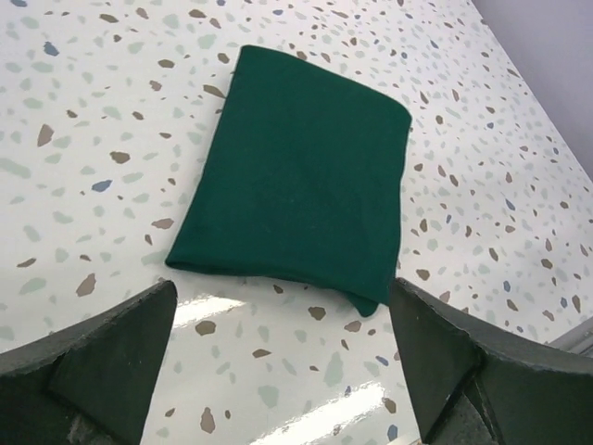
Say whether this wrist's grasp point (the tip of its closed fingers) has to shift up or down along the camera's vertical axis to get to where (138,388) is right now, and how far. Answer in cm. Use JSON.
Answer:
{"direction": "down", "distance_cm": 2.6}

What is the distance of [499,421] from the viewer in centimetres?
6.9

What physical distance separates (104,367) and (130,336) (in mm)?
15

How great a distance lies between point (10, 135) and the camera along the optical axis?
1.164 ft

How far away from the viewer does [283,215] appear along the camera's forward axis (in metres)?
0.356

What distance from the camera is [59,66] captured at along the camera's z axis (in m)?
0.401

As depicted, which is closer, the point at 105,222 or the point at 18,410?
the point at 18,410

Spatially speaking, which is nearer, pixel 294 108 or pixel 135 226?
pixel 135 226

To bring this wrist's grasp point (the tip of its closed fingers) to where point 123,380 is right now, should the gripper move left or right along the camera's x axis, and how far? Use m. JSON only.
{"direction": "left", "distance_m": 0.043}

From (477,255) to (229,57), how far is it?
43.3cm

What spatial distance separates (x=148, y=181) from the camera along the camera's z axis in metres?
0.382

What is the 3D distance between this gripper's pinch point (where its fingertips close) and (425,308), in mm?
60

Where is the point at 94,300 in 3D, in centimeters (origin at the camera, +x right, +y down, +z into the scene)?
(-18.7, 6.8, 32.3)

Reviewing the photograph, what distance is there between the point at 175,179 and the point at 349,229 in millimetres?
196

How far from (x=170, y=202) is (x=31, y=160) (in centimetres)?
13.6

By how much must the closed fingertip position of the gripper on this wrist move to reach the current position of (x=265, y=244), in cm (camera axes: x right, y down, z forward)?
(-2.6, -0.7, 18.9)

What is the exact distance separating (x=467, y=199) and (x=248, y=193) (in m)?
0.342

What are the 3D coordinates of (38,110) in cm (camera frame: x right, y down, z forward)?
(-27.7, -12.0, 37.4)

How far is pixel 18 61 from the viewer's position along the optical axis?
15.26 inches

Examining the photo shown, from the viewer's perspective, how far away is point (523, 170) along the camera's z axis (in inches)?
23.62

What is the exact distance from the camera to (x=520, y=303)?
1.582 feet

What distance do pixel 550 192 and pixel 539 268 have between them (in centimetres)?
15.9

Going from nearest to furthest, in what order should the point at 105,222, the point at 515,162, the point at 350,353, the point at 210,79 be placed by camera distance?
the point at 105,222 → the point at 350,353 → the point at 210,79 → the point at 515,162

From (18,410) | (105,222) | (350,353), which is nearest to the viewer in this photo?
(18,410)

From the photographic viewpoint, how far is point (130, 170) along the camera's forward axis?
38.1 cm

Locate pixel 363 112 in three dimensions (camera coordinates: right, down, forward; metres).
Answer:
(0.074, -0.137, 0.438)

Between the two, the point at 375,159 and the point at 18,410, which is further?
the point at 375,159
